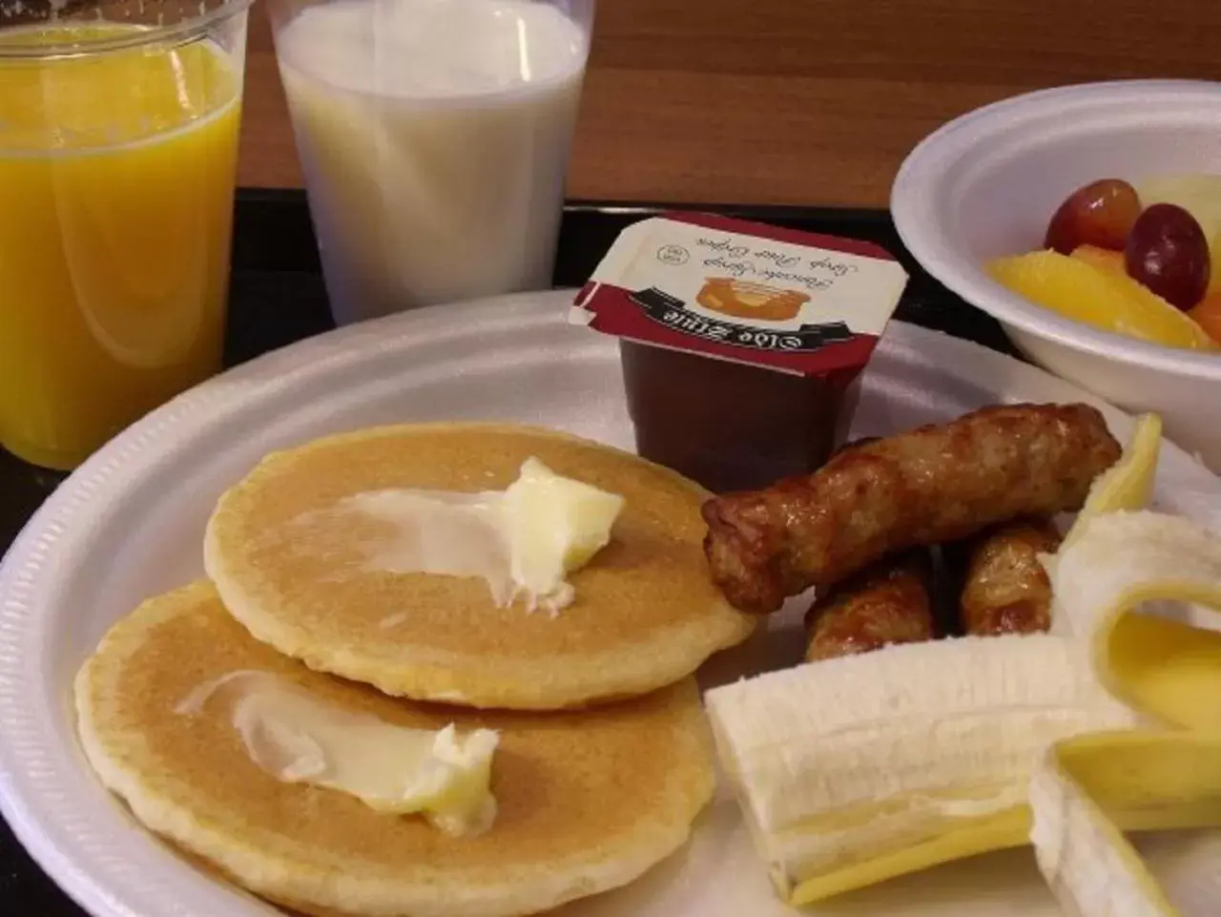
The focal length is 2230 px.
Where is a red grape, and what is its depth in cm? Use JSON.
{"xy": [1169, 254], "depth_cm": 47.3}
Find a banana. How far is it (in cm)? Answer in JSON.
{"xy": [899, 755], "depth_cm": 36.4}
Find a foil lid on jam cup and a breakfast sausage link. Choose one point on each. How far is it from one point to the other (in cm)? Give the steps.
Foil lid on jam cup: pixel (740, 341), depth ≈ 42.9 cm
Breakfast sausage link: pixel (905, 496), depth ≈ 40.9 cm
Difference in the image plane ≈ 4.1 cm
Depth difference = 42.9 - 40.9 = 2.0 cm
Distance = √(difference in the image plane² + depth difference²) = √(4.1² + 2.0²) = 4.6 cm
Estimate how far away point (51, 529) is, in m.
0.417
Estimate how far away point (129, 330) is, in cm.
46.2
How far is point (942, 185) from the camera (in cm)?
50.0
